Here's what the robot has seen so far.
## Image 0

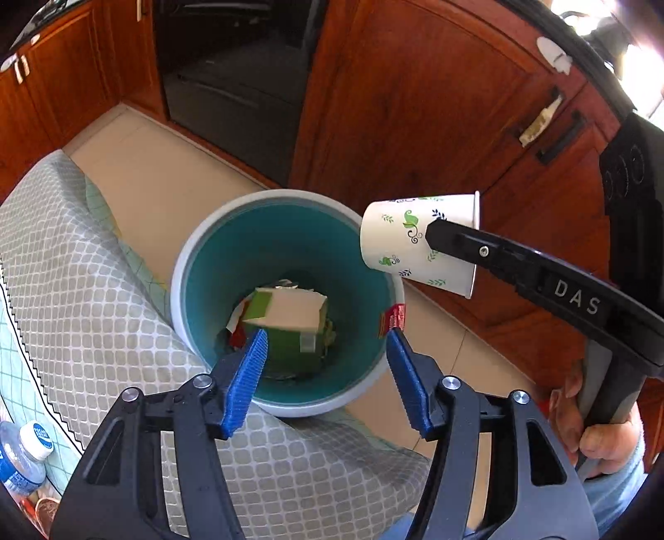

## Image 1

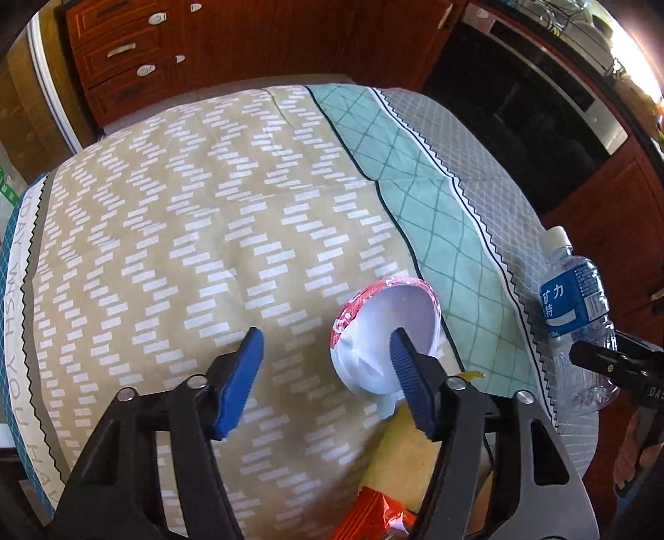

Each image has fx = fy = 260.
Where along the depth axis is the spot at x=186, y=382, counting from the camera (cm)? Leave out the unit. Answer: 7.0
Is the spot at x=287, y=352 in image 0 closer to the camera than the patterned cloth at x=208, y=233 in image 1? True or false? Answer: False
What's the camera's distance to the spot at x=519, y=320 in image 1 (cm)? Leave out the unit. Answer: 16.3
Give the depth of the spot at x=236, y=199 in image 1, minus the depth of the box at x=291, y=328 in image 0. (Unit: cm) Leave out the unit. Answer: -13.8
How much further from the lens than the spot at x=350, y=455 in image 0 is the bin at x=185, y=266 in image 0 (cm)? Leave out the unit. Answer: 5.1
